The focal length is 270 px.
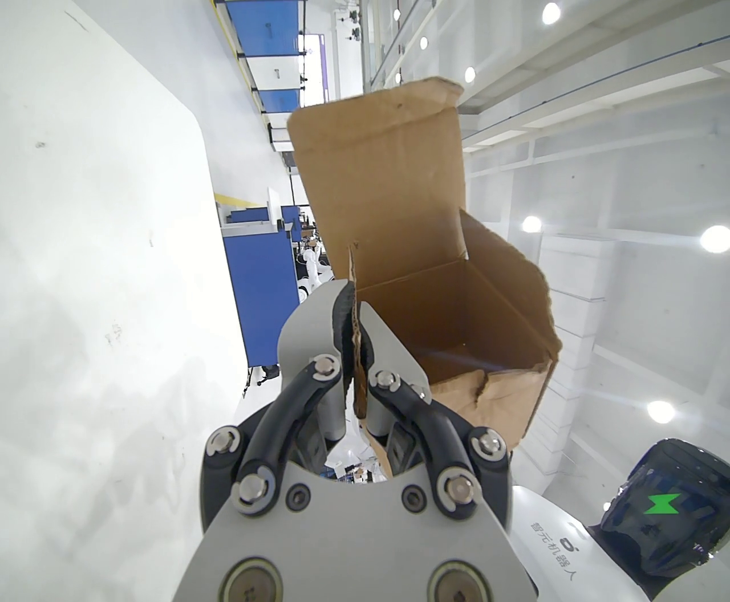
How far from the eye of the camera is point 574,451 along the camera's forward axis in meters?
4.140

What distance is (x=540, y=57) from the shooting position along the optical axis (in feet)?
10.683

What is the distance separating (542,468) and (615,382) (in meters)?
1.989

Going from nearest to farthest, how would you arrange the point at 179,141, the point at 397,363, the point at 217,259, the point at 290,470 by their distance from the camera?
the point at 290,470 < the point at 397,363 < the point at 179,141 < the point at 217,259

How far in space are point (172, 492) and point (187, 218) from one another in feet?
1.297

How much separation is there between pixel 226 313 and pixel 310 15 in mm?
7601

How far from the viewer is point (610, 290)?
3485 millimetres

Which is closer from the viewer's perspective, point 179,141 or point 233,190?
point 179,141

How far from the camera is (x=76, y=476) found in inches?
7.38

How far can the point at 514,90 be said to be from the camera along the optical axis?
4040 mm

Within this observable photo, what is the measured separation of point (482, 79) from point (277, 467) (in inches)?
226.06

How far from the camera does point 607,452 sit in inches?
141.32

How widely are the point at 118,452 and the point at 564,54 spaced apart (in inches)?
206.61

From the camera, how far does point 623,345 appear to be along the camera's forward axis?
11.129ft

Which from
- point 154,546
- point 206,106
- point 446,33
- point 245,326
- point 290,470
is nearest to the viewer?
point 290,470

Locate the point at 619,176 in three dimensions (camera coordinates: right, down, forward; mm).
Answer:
(3223, -1606, 3086)

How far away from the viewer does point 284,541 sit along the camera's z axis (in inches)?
2.02

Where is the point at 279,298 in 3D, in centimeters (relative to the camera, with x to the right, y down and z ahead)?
(-33.2, -4.0, 118.9)

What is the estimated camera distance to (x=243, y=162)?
366.5cm

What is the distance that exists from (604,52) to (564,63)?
0.552 metres

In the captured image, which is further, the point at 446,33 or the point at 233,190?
the point at 446,33

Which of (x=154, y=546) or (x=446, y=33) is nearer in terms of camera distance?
(x=154, y=546)

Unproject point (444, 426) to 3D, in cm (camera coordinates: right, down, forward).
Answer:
(2.4, 3.2, 7.3)
